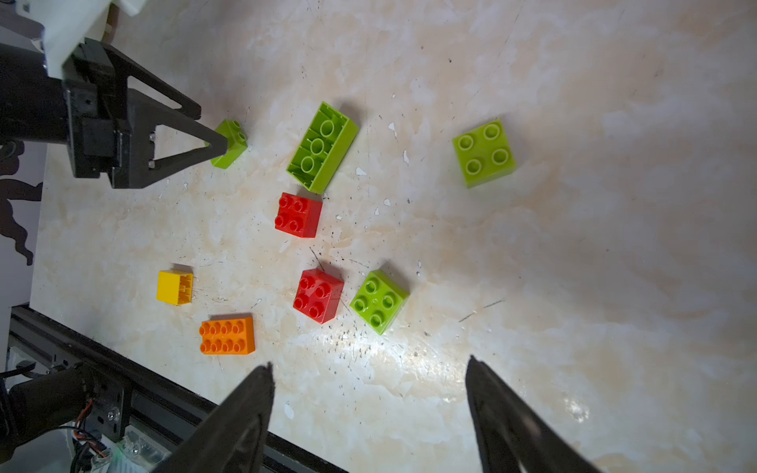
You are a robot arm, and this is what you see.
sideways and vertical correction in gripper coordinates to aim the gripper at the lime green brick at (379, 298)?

right 0.6 cm, down 4.3 cm

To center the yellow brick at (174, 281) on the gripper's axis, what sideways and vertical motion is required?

left 22.0 cm, down 9.5 cm

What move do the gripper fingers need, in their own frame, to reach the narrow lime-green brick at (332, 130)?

left 3.4 cm, up 5.5 cm, forward 17.8 cm

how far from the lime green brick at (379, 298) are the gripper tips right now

10.2 cm

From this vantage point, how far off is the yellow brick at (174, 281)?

29.7 cm

